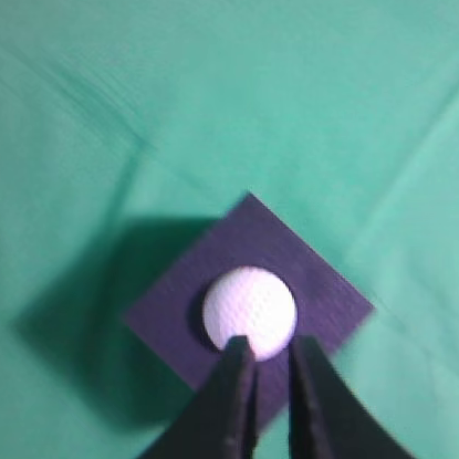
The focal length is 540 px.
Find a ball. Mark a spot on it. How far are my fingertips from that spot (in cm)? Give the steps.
Where the fingertips would meet: pixel (268, 331), depth: about 12.1 cm
Ball: pixel (250, 309), depth: about 22.6 cm
Forward = object depth - fingertip depth = 22.6 - 12.1 = 10.5 cm
Right of the fingertips: about -0.8 cm
Down from the fingertips: about 1.3 cm
Straight-line distance = sqrt(forward^2 + right^2 + down^2) = sqrt(10.5^2 + (-0.8)^2 + 1.3^2) = 10.6 cm
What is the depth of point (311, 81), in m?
0.348
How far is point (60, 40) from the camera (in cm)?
34.9
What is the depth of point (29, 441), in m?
0.306
